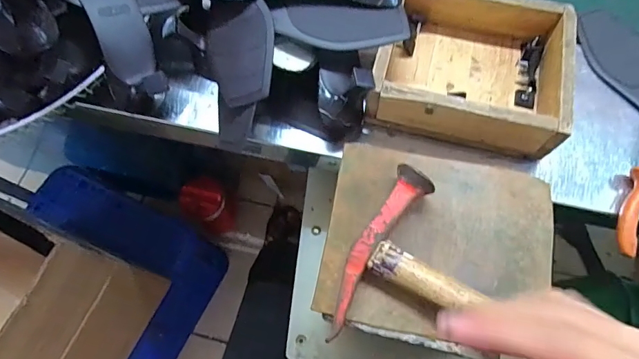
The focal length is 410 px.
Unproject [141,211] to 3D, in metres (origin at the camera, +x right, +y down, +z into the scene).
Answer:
(-0.413, 0.072, 0.965)

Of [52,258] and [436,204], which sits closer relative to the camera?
[436,204]

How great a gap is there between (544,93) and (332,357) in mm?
353

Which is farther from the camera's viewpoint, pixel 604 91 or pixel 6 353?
pixel 6 353

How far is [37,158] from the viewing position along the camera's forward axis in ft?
4.098

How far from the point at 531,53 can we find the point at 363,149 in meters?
0.210

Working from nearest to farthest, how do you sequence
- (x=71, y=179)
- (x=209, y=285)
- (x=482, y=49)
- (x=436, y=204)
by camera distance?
1. (x=436, y=204)
2. (x=482, y=49)
3. (x=71, y=179)
4. (x=209, y=285)

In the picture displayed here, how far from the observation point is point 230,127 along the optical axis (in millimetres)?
398

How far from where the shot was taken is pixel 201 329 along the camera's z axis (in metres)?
1.124

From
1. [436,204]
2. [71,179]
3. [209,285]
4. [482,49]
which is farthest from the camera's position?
[209,285]

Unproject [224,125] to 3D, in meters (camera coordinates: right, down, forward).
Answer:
(-0.095, -0.055, 0.411)

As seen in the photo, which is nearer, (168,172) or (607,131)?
(607,131)

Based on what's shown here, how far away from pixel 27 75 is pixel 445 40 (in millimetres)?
421

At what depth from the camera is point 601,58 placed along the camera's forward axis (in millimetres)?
444

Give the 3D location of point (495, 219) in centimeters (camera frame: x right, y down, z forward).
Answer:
(15.1, 3.3, 35.2)

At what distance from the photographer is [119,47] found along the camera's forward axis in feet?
1.228

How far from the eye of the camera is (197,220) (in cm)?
104.7

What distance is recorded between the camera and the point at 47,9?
340 mm

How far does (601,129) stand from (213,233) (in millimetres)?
905

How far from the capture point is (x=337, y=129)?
393 millimetres

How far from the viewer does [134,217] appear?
94.8cm

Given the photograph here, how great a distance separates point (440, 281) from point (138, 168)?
33.67 inches

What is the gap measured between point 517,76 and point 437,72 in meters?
0.084
